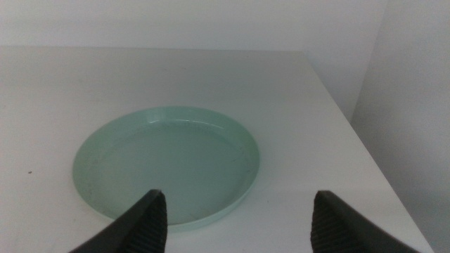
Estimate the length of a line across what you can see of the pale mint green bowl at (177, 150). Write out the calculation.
Actual size ≈ 18.3 cm
Edges: (82, 146), (251, 184)
Apparent size = √((251 - 82)² + (184 - 146)²) = 173 px
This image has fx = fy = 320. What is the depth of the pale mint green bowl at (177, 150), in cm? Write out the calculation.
Distance from the camera = focal length × actual size / apparent size = 320 × 18.3 / 173 = 33.8 cm
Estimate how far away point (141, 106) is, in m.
0.44
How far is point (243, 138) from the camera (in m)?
0.36
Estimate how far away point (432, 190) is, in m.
0.46
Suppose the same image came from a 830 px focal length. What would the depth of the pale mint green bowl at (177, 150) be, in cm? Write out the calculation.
Distance from the camera = focal length × actual size / apparent size = 830 × 18.3 / 173 = 87.8 cm
